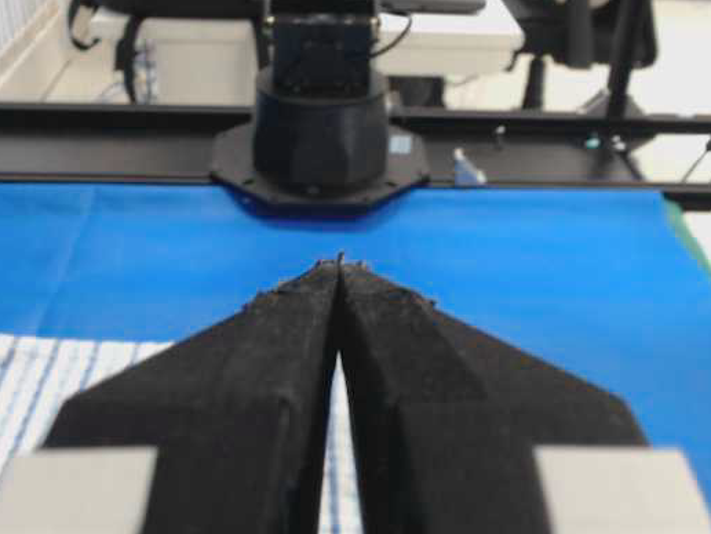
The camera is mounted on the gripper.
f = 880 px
How far are the spot at pixel (503, 122) and the spot at pixel (113, 239) from each other in cm? Answer in a sentence.
Answer: distance from the spot at pixel (503, 122) to the spot at pixel (113, 239) is roughly 43.7 cm
The spot at pixel (684, 76) or the spot at pixel (73, 231): which one is nearer the camera? Answer in a sentence.
Answer: Of the spot at pixel (73, 231) and the spot at pixel (684, 76), the one nearer the lens is the spot at pixel (73, 231).
how far the spot at pixel (73, 231) from the spot at pixel (273, 349)
(Unit: cm) Answer in a sentence.
Answer: A string stretched from the spot at pixel (73, 231) to the spot at pixel (273, 349) would measure 67.9 cm.
Compute the depth of the spot at pixel (113, 239) in camera coordinates. (Unit: cm) Answer in a sentence.
Answer: The camera's distance to the spot at pixel (113, 239) comes out to 72.6 cm.
camera to the spot at pixel (273, 349) distance pls
(Unit: cm) Answer in a sentence.
Answer: Measured from the camera, the spot at pixel (273, 349) is 9.7 cm away.
Estimate the extra distance from the camera to the spot at pixel (503, 122) compared with the spot at pixel (69, 330). (Unit: cm) Answer in a sentence.
Answer: Seen from the camera, the spot at pixel (503, 122) lies further off than the spot at pixel (69, 330) by about 31.9 cm.
Not the pixel distance, the real one: how far is the spot at pixel (316, 225) from the spot at pixel (684, 76) in cm? Answer in a sentence.
Answer: As the crow flies, the spot at pixel (316, 225) to the spot at pixel (684, 76) is 276.2 cm.
I need to know: is the spot at pixel (316, 225) over 100 cm from the camera? (yes/no)
Answer: No
